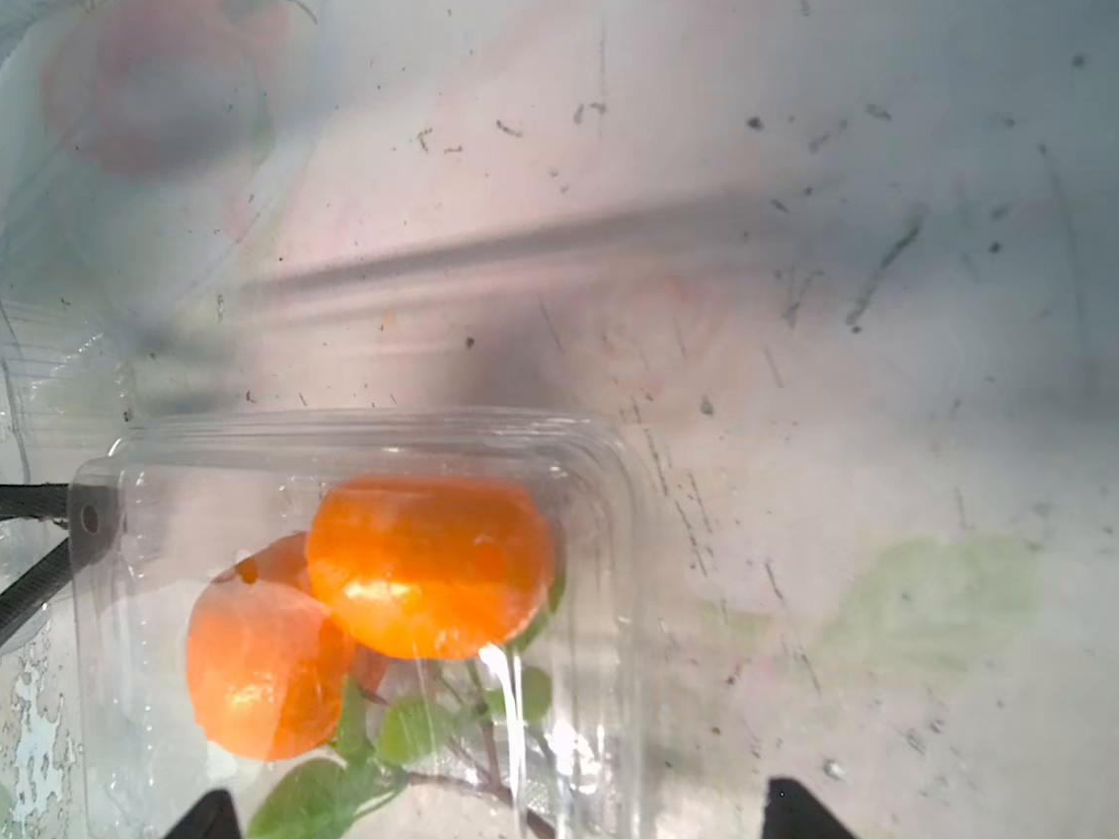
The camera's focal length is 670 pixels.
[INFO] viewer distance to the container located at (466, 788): 22 centimeters
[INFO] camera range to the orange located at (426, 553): 16 centimeters
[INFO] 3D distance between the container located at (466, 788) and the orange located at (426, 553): 10 centimeters
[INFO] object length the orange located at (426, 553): 6 centimeters
